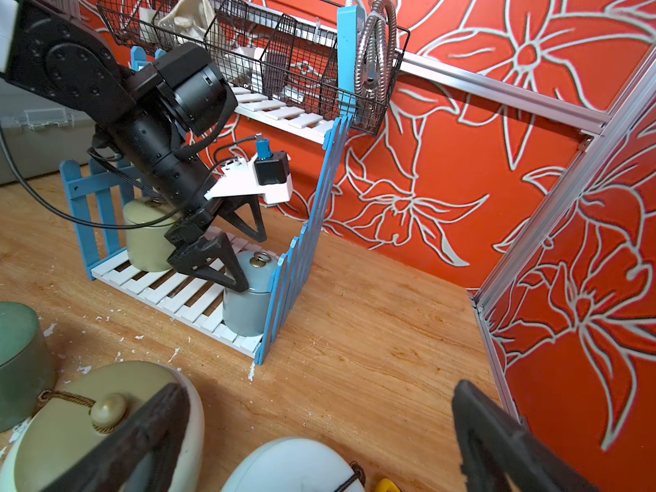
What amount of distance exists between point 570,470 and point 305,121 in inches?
14.92

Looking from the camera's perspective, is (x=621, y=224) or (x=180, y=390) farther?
(x=621, y=224)

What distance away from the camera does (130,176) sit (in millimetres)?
405

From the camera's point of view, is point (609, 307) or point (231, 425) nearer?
point (231, 425)

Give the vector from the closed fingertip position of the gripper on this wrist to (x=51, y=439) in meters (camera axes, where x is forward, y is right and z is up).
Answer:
(0.077, -0.176, -0.069)

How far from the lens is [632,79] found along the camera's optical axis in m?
0.470

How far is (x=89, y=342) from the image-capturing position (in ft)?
1.099

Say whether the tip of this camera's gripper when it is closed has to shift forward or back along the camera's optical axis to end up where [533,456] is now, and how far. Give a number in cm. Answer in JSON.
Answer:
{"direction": "back", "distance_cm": 3.1}

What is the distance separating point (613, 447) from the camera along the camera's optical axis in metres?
0.354

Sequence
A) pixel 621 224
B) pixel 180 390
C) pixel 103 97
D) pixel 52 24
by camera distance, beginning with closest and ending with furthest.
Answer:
pixel 180 390, pixel 52 24, pixel 103 97, pixel 621 224

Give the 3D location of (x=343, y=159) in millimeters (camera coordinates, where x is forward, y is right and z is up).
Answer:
(662, 36, 195)

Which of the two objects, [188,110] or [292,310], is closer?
[188,110]

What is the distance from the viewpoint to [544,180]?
22.65 inches

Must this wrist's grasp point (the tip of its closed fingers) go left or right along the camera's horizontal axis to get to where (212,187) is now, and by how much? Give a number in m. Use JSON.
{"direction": "left", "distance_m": 0.130}

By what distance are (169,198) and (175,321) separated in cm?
18.5

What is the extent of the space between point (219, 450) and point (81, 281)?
12.34 inches

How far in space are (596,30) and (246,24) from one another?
0.637 metres

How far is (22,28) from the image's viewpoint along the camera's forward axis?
0.578ft

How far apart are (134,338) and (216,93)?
0.307 metres

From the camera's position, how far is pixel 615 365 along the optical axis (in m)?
0.381

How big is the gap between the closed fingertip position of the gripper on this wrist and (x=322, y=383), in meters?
0.319

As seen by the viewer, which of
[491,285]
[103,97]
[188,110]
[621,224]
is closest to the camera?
[103,97]

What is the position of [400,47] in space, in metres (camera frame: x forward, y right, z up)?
(0.528, 0.138, 0.357)

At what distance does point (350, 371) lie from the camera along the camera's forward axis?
416 mm

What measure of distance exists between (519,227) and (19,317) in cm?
81.5

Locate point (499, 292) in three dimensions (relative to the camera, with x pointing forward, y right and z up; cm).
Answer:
(67.5, 40.7, -10.3)

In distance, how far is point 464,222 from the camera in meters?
0.653
